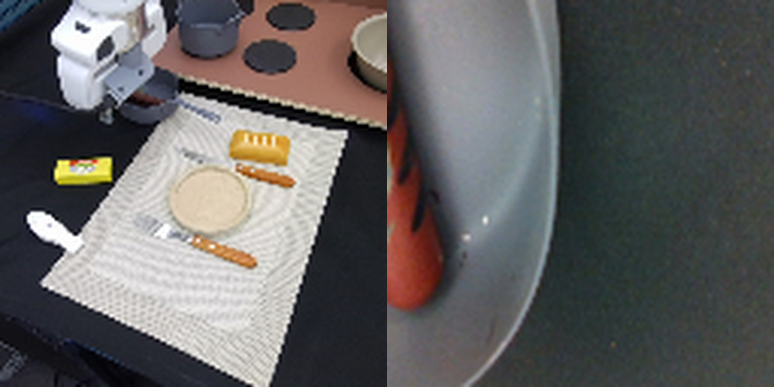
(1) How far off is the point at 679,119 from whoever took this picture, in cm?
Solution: 11.5 cm.
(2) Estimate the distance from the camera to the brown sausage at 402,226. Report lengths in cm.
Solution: 11.3 cm.
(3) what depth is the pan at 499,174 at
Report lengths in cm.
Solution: 12.4 cm.
